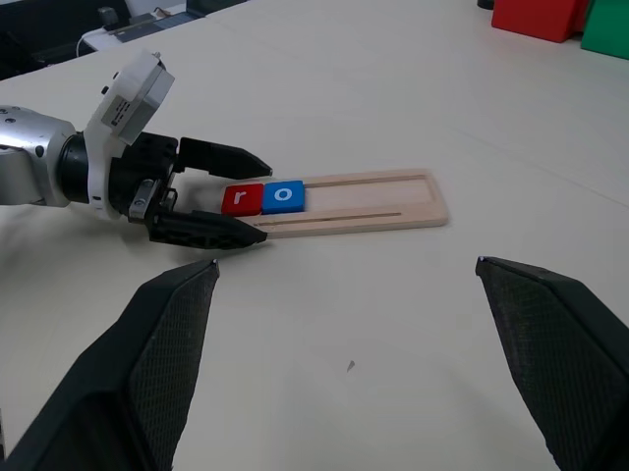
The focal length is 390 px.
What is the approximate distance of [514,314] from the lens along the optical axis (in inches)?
3.38

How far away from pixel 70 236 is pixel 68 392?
294mm

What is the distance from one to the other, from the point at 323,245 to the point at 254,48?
40.3 centimetres

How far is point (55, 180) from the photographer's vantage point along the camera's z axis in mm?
252

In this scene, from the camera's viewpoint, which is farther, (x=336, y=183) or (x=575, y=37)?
(x=575, y=37)

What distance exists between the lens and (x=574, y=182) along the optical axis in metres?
0.30

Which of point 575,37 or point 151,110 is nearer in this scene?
point 151,110

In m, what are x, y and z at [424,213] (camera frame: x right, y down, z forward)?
(0.084, -0.016, 0.285)

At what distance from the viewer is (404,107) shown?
39.6 centimetres

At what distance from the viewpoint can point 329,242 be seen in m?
0.28

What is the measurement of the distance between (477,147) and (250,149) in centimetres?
20.5

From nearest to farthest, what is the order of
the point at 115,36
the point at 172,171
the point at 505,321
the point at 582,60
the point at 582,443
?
the point at 582,443
the point at 505,321
the point at 172,171
the point at 582,60
the point at 115,36

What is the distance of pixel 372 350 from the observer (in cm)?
21.8

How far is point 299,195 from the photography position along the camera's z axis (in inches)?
11.58

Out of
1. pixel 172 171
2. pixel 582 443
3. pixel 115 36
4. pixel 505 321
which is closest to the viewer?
pixel 582 443

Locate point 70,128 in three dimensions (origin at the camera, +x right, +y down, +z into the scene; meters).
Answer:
(-0.167, -0.075, 0.266)

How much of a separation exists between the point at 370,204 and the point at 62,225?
251 millimetres

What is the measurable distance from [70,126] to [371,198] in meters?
0.22

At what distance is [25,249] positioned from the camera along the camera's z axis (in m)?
0.30

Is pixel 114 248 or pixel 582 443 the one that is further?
pixel 114 248

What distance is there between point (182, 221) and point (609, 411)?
23.5 cm

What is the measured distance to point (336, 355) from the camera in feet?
0.71

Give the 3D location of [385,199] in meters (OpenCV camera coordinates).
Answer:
(0.059, -0.028, 0.302)
